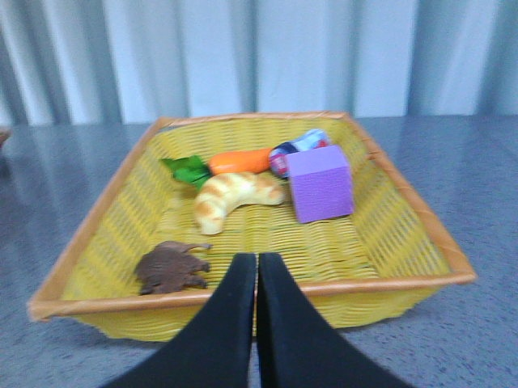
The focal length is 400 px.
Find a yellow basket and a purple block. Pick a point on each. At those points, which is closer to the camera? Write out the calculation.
Yellow basket: at (364, 266), depth: about 36.6 cm
Purple block: at (320, 179), depth: about 41.2 cm
Compare the depths: 36.6 < 41.2
Closer to the camera: yellow basket
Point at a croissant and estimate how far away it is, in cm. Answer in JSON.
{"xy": [229, 190], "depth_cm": 44.6}
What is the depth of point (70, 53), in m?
0.700
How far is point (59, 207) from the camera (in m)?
0.503
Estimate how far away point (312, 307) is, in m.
0.079
